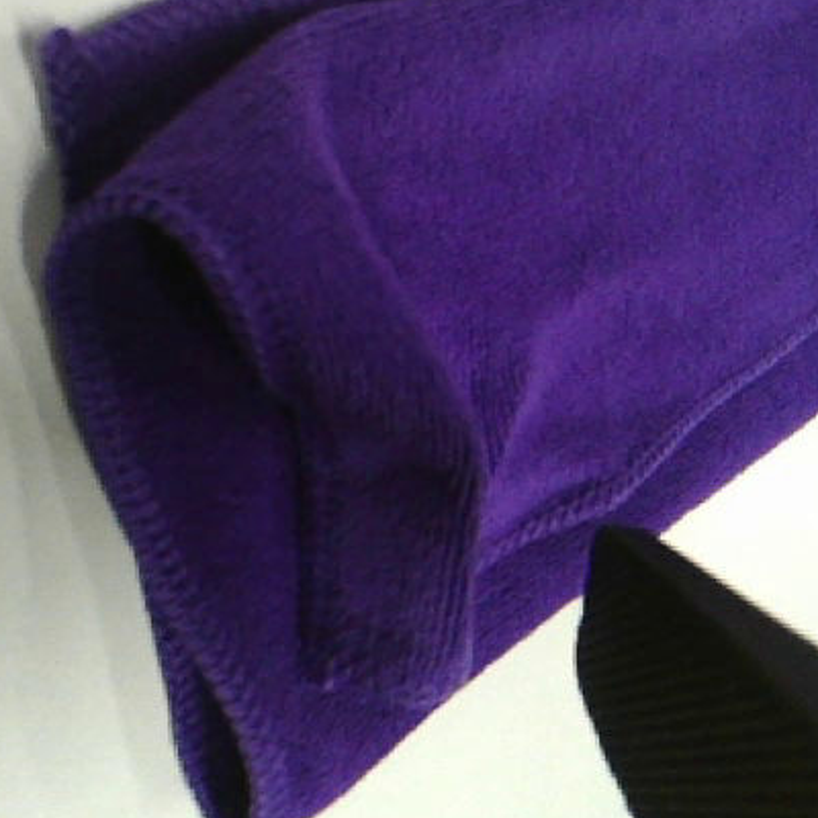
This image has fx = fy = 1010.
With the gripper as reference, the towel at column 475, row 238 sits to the right.
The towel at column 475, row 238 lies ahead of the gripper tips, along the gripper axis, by 4.9 centimetres.
